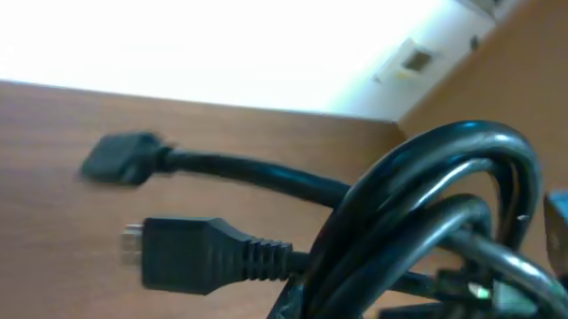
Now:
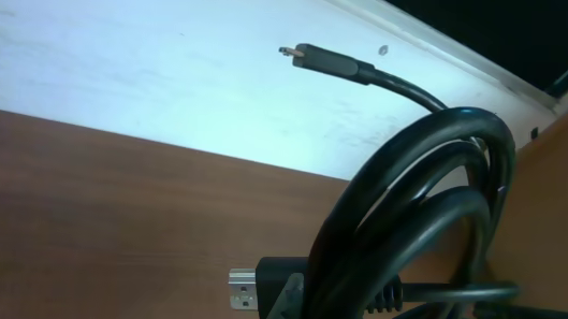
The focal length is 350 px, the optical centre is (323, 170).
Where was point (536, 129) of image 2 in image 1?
[475, 37]
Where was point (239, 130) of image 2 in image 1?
[137, 60]
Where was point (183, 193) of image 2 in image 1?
[74, 148]
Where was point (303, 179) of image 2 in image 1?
[229, 114]
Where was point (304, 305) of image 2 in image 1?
on the gripper
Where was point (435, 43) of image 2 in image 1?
out of view
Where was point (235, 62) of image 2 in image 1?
out of view
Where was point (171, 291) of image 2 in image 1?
[76, 269]
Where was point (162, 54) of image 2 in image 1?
out of view
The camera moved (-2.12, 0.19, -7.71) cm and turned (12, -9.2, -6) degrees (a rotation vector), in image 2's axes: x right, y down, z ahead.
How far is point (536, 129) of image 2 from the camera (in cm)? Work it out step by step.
Same point in image 1: (475, 37)
Lens distortion: small
With the camera's turn undone = (475, 37) rotated by (-12, 9.2, 6) degrees = (547, 128)
Parallax in x = 547 − 536 = 11 px
Pixels from centre = 547 − 323 = 224 px
Depth = (focal length × move right − pixels from centre × move ahead) ÷ parallax = (350 × (-2.12) − 224 × (-7.71)) ÷ 11 = (-742 − (-1727.04)) ÷ 11 = 985.04 ÷ 11 = 89.5 cm
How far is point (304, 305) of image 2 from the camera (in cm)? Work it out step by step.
Same point in image 1: it moves with the camera, so can't triangulate
Depth ≈ 7.5 cm
